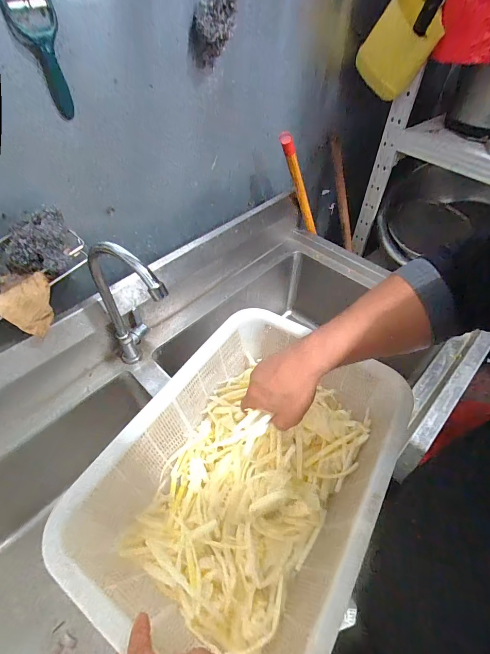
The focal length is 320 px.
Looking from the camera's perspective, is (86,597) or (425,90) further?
(425,90)

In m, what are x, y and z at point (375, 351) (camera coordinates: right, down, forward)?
(0.161, 0.030, 0.397)

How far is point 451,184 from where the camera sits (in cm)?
100.4

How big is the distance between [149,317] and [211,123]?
16.72 inches

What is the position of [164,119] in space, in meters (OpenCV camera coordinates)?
(-0.152, -0.390, 0.604)

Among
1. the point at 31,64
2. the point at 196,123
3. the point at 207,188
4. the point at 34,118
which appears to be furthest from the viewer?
the point at 207,188

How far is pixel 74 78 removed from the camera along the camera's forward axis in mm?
475

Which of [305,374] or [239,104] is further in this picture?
[239,104]

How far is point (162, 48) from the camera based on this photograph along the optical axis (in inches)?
20.13

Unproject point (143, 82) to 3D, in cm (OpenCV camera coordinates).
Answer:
(-17.0, -40.9, 53.7)

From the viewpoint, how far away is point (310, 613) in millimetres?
370

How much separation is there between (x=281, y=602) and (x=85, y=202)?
704mm

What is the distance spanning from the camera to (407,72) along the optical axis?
2.507 ft

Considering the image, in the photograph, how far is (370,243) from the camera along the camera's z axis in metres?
1.123

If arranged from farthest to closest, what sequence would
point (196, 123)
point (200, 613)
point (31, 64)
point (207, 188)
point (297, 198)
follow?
point (297, 198), point (207, 188), point (196, 123), point (31, 64), point (200, 613)

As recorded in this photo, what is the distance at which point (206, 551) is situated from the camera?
432 mm

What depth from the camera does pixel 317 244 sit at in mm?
885

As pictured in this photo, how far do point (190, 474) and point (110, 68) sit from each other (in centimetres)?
63.7

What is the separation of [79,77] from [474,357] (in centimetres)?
84.4

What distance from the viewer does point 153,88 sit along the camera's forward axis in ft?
1.814

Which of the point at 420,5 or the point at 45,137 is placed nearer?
the point at 45,137

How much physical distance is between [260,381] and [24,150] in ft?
1.737

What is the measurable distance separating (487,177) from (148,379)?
2.829ft
